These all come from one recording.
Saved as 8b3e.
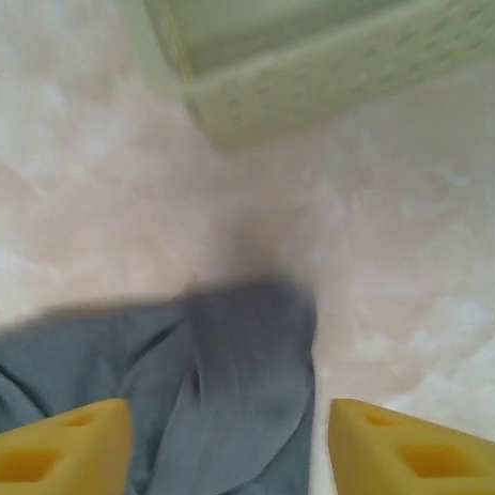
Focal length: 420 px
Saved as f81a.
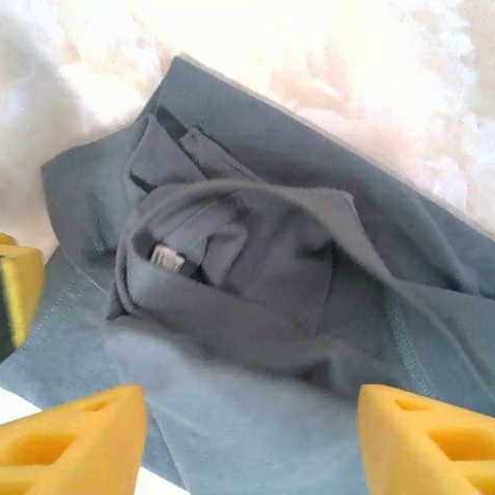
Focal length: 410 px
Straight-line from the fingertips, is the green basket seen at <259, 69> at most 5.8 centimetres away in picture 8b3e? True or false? False.
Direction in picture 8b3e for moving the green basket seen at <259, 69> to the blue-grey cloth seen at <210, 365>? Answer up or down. down
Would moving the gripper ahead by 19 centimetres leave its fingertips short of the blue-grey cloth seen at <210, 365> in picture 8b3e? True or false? False.
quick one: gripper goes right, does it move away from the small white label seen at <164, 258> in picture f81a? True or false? True.
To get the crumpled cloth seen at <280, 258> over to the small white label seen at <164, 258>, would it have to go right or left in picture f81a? left
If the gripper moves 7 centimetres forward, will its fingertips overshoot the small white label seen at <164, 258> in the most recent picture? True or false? False.
